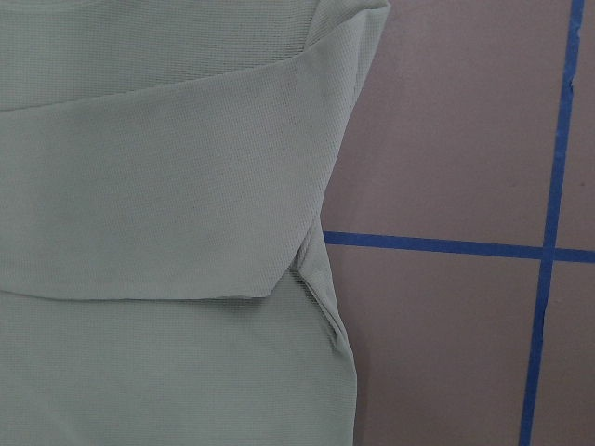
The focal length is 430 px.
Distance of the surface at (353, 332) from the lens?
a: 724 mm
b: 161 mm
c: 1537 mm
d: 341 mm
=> d
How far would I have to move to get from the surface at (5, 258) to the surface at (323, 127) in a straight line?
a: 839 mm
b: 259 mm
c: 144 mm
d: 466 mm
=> b
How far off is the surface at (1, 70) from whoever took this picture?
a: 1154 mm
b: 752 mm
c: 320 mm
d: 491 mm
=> c
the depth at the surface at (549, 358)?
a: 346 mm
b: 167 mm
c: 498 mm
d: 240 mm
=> a
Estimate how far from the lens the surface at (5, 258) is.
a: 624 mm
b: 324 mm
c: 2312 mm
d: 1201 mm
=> b
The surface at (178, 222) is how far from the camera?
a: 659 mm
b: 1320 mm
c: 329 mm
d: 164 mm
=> c
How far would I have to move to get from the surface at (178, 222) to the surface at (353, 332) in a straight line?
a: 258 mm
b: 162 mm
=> b
